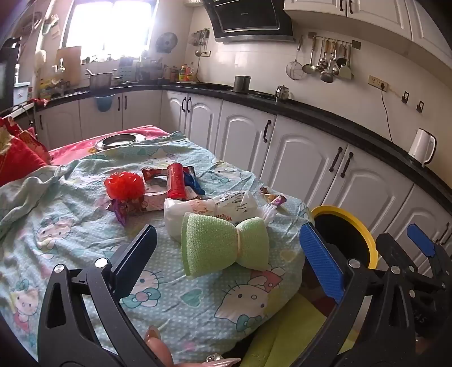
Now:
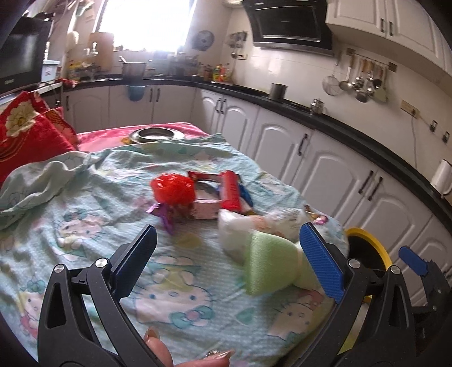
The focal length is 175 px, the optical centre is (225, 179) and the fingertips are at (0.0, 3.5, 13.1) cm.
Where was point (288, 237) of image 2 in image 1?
[234, 219]
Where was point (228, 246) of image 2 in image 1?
[172, 231]
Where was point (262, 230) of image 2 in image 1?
[201, 213]
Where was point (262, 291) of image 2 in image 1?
[200, 271]
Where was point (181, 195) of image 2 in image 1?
[129, 190]
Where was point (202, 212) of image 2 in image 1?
[152, 204]
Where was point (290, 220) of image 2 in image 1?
[234, 202]
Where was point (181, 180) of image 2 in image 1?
[128, 176]
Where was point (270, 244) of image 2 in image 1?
[204, 224]
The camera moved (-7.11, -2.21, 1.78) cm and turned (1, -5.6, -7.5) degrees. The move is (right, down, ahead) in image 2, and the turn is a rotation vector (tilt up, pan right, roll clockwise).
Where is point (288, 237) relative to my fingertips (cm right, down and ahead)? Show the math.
Same point in image 1: (234, 219)
Lens distortion: too large to triangulate
Depth by eye ≈ 27.5 cm
Right of the camera ≈ 10.8 cm
Down from the camera ≈ 9.9 cm
From the fingertips = (right, down, depth) - fingertips = (10.8, 9.9, 27.5) - (0.0, 3.5, 13.1) = (10.8, 6.4, 14.4) cm
Between the fingers? no
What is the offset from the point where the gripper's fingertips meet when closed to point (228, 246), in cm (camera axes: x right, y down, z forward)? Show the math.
Same point in image 1: (172, 231)
Lens distortion: too large to triangulate
Depth by eye ≈ 24.3 cm
Right of the camera ≈ 0.4 cm
Down from the camera ≈ 9.7 cm
From the fingertips = (right, down, depth) - fingertips = (0.4, 9.7, 24.3) - (0.0, 3.5, 13.1) = (0.4, 6.2, 11.2) cm
Between the fingers? no
